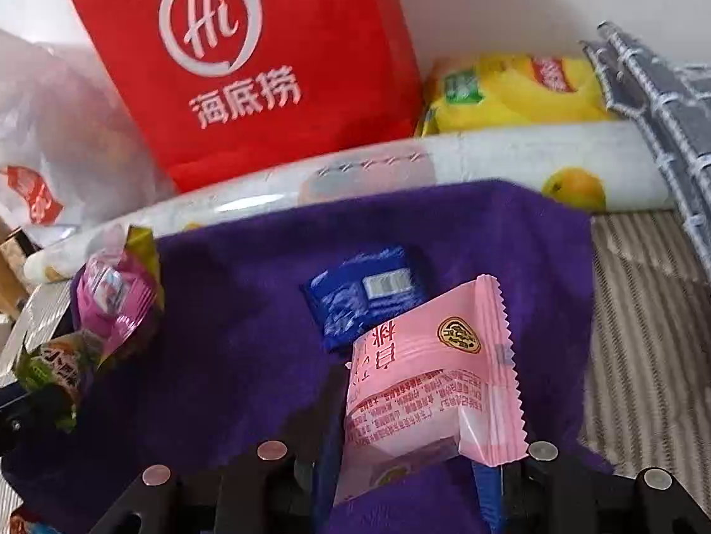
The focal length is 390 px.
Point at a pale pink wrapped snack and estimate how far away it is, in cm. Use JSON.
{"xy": [430, 379], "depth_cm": 8.7}
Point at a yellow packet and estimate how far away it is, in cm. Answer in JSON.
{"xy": [514, 91], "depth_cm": 24.5}
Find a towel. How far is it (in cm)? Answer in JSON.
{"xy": [242, 354], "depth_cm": 19.7}
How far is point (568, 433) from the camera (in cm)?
10.9
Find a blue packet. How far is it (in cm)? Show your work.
Pixel: (365, 294)
Edge pixels: (315, 321), (413, 271)
Size in pixels = sqrt((413 - 315)**2 + (321 - 271)**2) = 110 px
Actual size ~ 5.5 cm
Distance = focal length * actual size / size in pixels = 390 * 5.5 / 110 = 19.5 cm
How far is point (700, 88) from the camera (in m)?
0.19
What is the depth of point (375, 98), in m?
0.23
